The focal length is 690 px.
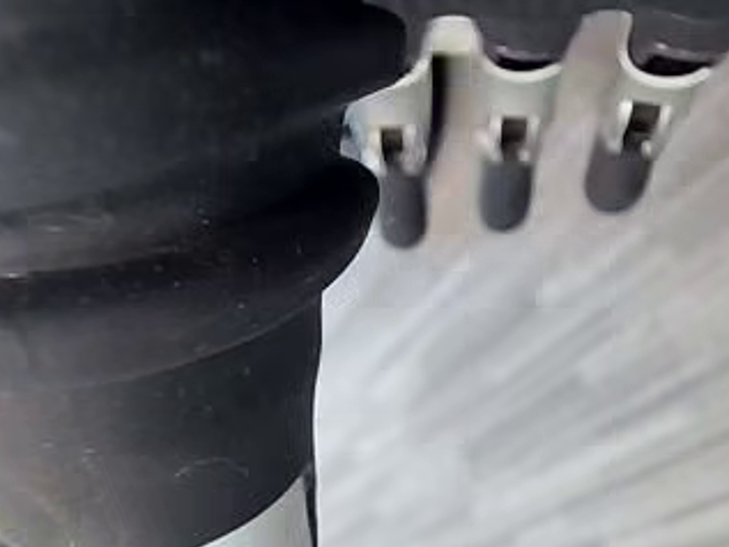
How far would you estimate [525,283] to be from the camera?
0.733 metres

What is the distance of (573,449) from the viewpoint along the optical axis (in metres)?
0.708

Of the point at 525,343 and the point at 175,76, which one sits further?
the point at 525,343

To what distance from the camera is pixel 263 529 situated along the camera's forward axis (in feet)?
0.252

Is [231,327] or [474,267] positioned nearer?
[231,327]

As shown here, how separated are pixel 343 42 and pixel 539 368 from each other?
0.714 meters

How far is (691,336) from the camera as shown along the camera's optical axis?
56.4 centimetres

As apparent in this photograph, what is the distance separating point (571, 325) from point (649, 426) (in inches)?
5.00

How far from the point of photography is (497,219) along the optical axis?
0.612 feet

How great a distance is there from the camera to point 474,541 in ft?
2.879

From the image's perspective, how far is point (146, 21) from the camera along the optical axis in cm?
4.7

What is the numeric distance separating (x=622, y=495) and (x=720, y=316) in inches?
8.97

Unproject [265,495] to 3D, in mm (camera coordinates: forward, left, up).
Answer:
(75, 10, -24)

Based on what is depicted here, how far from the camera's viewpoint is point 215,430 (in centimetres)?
6.7

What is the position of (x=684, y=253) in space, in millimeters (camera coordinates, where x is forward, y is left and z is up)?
(557, -273, 17)

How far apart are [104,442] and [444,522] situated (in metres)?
0.932

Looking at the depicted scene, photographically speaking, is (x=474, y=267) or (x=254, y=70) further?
(x=474, y=267)

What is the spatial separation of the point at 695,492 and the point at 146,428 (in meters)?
0.637

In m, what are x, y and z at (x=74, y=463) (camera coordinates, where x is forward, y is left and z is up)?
(0.066, 0.026, -0.017)

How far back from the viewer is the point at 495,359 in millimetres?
791
